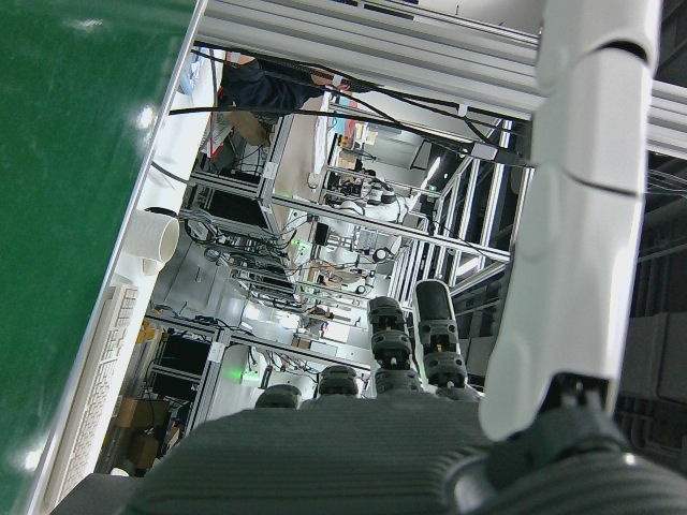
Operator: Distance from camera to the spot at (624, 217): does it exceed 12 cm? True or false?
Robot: False
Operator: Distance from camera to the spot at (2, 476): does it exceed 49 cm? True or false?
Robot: False
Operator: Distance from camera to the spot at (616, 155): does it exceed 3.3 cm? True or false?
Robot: True
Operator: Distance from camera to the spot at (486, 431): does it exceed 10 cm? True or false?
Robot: False
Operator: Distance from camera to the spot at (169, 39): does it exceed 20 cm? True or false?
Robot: True
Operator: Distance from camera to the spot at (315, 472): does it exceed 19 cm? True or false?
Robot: False
